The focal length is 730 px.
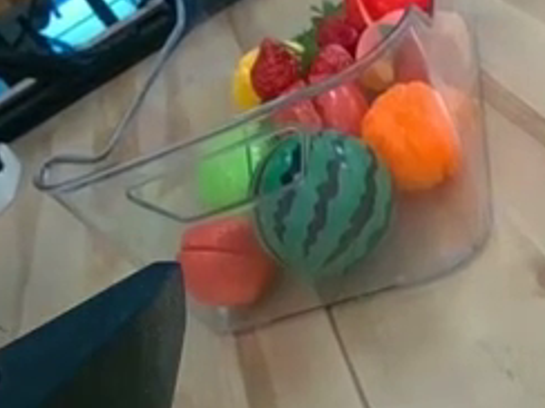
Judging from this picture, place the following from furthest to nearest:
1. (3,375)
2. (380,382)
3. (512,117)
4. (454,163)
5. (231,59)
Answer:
1. (231,59)
2. (512,117)
3. (454,163)
4. (380,382)
5. (3,375)

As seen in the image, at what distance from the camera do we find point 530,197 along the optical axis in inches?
11.83

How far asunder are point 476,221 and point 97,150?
381 millimetres

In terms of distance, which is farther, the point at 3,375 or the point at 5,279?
the point at 5,279

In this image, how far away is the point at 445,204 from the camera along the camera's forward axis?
1.073 ft

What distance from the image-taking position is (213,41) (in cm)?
66.1

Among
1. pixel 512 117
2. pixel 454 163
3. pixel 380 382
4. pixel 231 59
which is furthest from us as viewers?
pixel 231 59

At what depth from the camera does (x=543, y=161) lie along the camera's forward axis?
0.311 meters

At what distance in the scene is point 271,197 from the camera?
29.5 centimetres

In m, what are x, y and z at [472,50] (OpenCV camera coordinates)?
(0.117, -0.090, 0.411)

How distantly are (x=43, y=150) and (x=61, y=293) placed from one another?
0.837ft

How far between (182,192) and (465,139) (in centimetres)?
13.7

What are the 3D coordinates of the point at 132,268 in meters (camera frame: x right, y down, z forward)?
(-0.079, 0.037, 0.433)

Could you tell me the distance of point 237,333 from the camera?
0.340 meters

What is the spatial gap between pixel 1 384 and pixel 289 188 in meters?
0.222

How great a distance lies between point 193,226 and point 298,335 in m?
0.065

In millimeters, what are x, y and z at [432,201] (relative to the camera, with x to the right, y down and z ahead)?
(75, -1, 333)

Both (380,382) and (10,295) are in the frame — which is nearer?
(380,382)

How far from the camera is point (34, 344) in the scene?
80mm

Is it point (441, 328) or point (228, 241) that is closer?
point (441, 328)

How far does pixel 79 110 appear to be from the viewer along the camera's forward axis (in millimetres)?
708

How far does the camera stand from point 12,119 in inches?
29.13

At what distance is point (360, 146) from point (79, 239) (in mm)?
264
